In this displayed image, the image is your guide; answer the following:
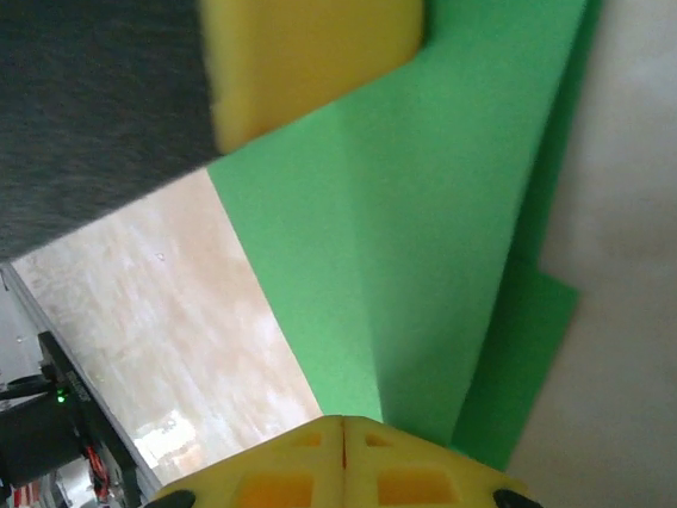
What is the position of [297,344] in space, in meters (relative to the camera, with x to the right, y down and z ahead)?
(-0.011, 0.024, 0.127)

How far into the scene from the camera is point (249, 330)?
0.15 metres

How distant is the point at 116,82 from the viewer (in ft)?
0.17

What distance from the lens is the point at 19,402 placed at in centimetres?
38.0

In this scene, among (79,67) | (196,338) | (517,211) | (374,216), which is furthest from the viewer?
(196,338)

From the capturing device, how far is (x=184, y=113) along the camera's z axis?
0.05m

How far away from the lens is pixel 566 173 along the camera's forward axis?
0.07m

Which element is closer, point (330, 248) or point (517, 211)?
point (517, 211)

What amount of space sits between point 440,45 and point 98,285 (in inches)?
9.87

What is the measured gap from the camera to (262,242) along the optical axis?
12.6 cm

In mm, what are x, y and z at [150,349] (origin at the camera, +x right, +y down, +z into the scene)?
(-92, 47, 227)

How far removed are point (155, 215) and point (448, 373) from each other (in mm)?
131

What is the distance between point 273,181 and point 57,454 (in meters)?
0.37

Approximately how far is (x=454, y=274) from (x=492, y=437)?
3.2 centimetres

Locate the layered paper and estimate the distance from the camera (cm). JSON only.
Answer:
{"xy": [433, 247], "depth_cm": 8.5}

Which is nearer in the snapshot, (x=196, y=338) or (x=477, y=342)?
(x=477, y=342)

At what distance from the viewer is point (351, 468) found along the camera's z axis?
6.9 centimetres

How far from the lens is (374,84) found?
0.08 metres
